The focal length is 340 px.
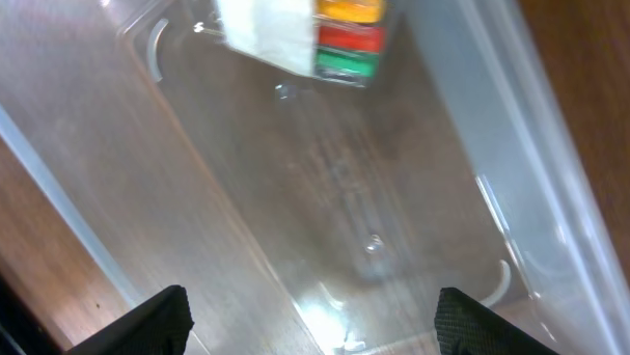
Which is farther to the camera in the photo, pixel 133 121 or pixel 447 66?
pixel 133 121

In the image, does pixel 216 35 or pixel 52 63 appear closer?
pixel 216 35

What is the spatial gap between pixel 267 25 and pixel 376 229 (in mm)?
147

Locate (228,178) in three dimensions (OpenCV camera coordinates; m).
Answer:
(-0.062, 0.000, 0.240)

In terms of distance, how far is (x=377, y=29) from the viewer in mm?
157

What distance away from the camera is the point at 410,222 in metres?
0.229

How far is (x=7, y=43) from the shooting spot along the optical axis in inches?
9.30

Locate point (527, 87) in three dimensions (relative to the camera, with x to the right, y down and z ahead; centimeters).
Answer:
(12.3, -5.2, 19.6)

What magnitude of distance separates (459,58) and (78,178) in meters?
0.286

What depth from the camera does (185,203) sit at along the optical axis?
0.252m

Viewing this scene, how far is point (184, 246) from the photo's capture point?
0.263 meters

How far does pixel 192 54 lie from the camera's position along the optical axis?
0.219 m

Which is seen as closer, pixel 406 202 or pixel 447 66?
pixel 447 66

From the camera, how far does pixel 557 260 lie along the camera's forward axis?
0.727 feet

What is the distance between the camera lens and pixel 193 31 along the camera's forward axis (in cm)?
21.5

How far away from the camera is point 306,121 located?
22.0 centimetres

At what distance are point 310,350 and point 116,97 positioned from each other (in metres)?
0.244

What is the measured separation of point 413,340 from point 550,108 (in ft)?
0.610

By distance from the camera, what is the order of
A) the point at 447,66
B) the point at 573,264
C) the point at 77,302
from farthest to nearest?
the point at 77,302 → the point at 573,264 → the point at 447,66

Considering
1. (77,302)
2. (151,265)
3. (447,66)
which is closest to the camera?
(447,66)

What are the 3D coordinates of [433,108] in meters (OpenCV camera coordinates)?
(0.072, -0.042, 0.207)

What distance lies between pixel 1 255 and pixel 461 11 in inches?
16.33

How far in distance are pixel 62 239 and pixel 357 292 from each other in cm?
25.0
